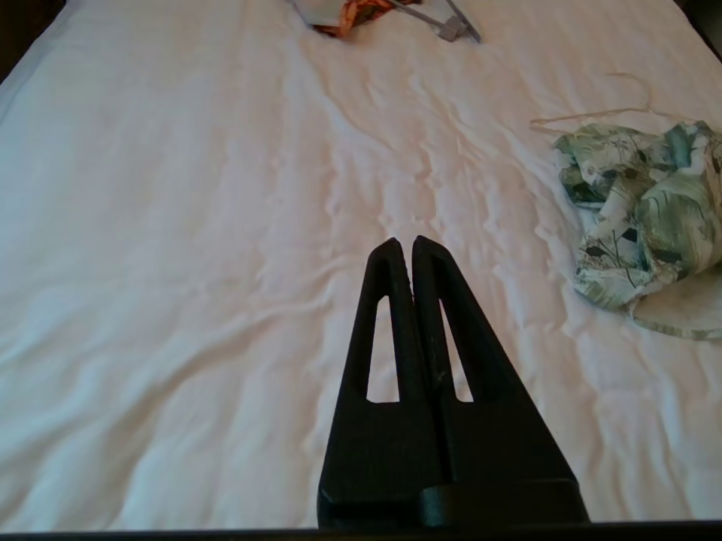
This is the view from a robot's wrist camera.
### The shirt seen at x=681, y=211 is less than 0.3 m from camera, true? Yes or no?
no

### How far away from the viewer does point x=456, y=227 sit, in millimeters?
547 mm

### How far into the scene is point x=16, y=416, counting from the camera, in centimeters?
32.7 cm

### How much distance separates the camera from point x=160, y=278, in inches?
16.7 in

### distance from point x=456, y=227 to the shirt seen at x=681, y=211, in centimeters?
22.8 cm

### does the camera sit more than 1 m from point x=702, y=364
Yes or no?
no

